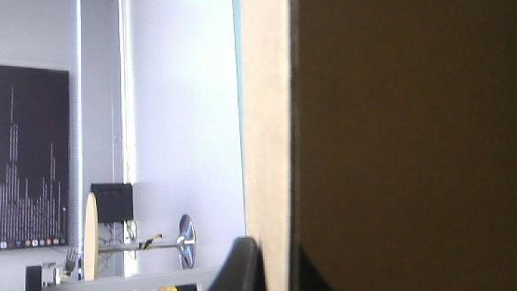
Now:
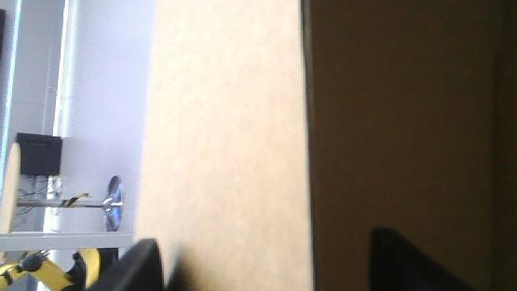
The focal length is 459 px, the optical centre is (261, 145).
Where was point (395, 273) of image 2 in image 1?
on the gripper
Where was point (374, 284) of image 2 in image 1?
on the gripper
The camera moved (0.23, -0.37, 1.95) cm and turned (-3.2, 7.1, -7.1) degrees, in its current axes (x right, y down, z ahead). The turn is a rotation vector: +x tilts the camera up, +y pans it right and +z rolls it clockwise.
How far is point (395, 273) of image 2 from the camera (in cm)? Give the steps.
Same point in image 1: it moves with the camera, so can't triangulate
Depth ~ 10.1 cm
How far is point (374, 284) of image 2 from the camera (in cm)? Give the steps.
Same point in image 1: it moves with the camera, so can't triangulate
Depth ~ 11.7 cm
